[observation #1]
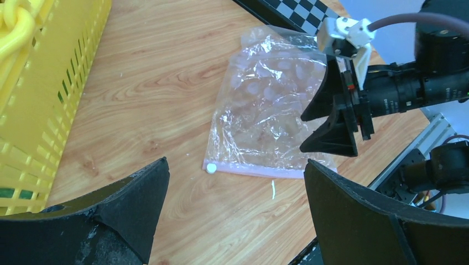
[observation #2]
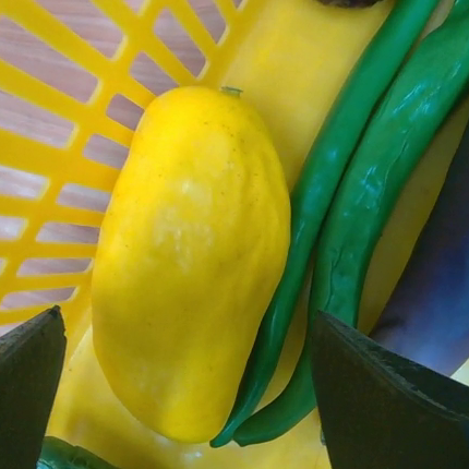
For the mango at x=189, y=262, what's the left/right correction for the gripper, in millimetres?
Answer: Right: 1 millimetre.
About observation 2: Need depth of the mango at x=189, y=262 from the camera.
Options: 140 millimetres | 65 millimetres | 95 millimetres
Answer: 140 millimetres
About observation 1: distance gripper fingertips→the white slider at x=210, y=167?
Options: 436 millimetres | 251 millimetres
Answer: 251 millimetres
